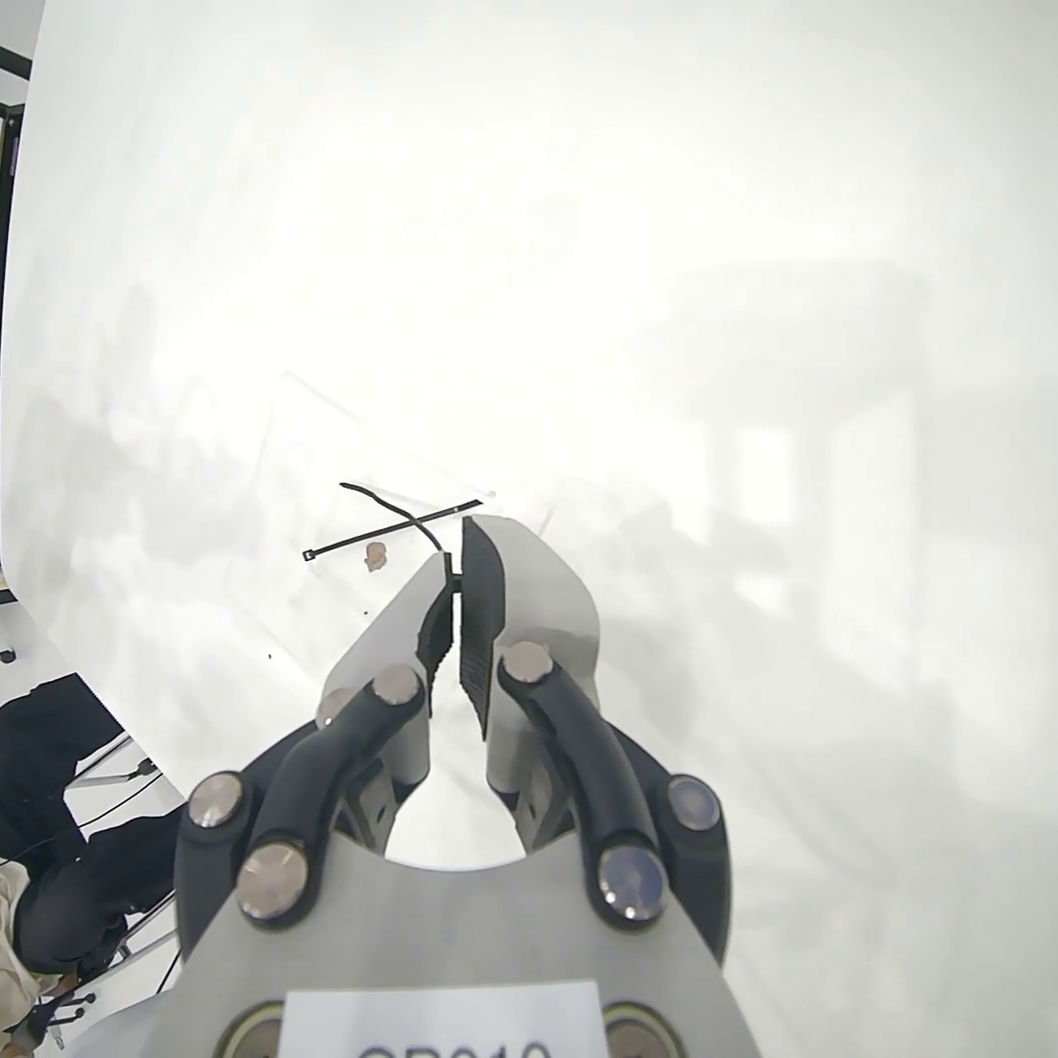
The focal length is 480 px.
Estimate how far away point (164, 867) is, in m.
0.837
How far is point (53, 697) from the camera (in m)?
0.889
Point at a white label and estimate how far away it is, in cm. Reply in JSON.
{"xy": [513, 1019], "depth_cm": 5.0}
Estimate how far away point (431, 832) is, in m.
0.219
